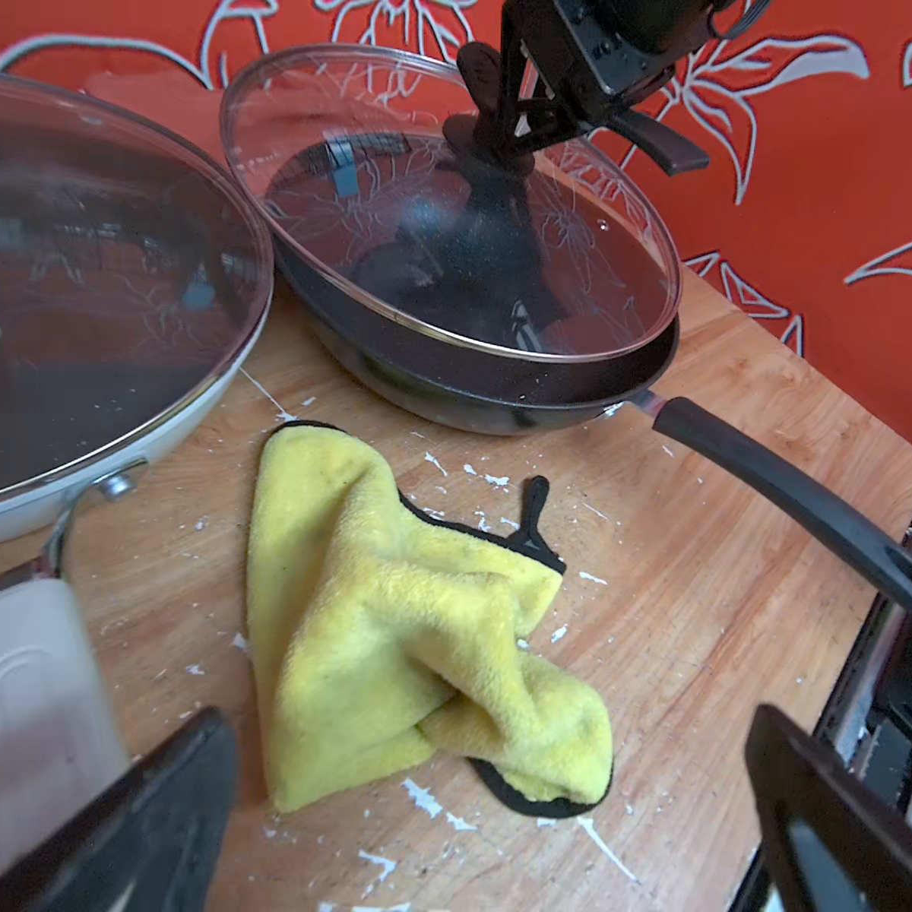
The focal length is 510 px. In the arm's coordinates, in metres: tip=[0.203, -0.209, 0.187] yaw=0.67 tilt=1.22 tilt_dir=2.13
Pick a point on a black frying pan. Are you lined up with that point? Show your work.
Black frying pan: pixel (458, 379)
Spot straight below the gripper: (375, 844)
Gap right in the picture ≈ 0.008 m
Gap up in the picture ≈ 0.187 m
Picture right, in the arm's axes = (cos(yaw), sin(yaw)) = (cos(0.67), sin(0.67)) = (0.784, 0.621)
Picture up, in the arm's axes = (-sin(yaw), cos(yaw)) = (-0.621, 0.784)
Move = gap right × picture right + gap up × picture up = 0.008 × (0.784, 0.621) + 0.187 × (-0.621, 0.784) = (-0.110, 0.152) m
New position = tip + move = (0.203, -0.209) + (-0.110, 0.152) = (0.093, -0.057) m
Length of the move = √((-0.110)² + 0.152²) = 0.188 m
Lined up (within 0.02 m)? 0.188 ≥ 0.02, so no
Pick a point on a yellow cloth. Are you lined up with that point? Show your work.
Yellow cloth: pixel (395, 600)
Spot straight below the gripper: (375, 844)
Gap right in the picture ≈ -0.013 m, after correcting for the viewing angle (in raw pixels, the point is right of the landing spot)
Gap up in the picture ≈ 0.061 m
Picture right, in the arm's axes = (cos(yaw), sin(yaw)) = (cos(0.67), sin(0.67)) = (0.784, 0.621)
Picture up, in the arm's axes = (-sin(yaw), cos(yaw)) = (-0.621, 0.784)
Move = gap right × picture right + gap up × picture up = -0.013 × (0.784, 0.621) + 0.061 × (-0.621, 0.784) = (-0.048, 0.040) m
New position = tip + move = (0.203, -0.209) + (-0.048, 0.040) = (0.155, -0.169) m
Length of the move = √((-0.048)² + 0.040²) = 0.062 m
Lined up (within 0.02 m)? 0.062 ≥ 0.02, so no
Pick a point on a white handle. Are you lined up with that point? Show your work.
White handle: pixel (35, 685)
Spot straight below the gripper: (375, 844)
Gap right in the picture ≈ -0.108 m
Gap up in the picture ≈ 0.020 m
Picture right, in the arm's axes = (cos(yaw), sin(yaw)) = (cos(0.67), sin(0.67)) = (0.784, 0.621)
Picture up, in the arm's axes = (-sin(yaw), cos(yaw)) = (-0.621, 0.784)
Move = gap right × picture right + gap up × picture up = -0.108 × (0.784, 0.621) + 0.020 × (-0.621, 0.784) = (-0.097, -0.051) m
New position = tip + move = (0.203, -0.209) + (-0.097, -0.051) = (0.106, -0.260) m
Length of the move = √((-0.097)² + (-0.051)²) = 0.110 m
Lined up (within 0.02 m)? 0.110 ≥ 0.02, so no
